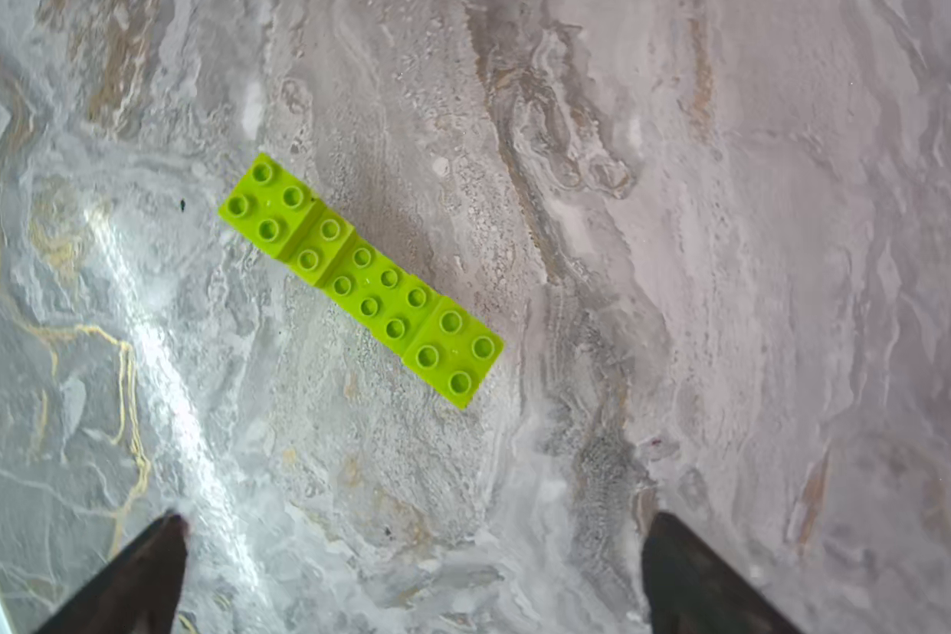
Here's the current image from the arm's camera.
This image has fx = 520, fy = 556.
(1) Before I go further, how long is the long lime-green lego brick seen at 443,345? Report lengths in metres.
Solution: 0.128 m
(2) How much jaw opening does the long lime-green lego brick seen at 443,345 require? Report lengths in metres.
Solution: 0.030 m
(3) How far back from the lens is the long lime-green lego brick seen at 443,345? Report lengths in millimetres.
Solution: 213 mm
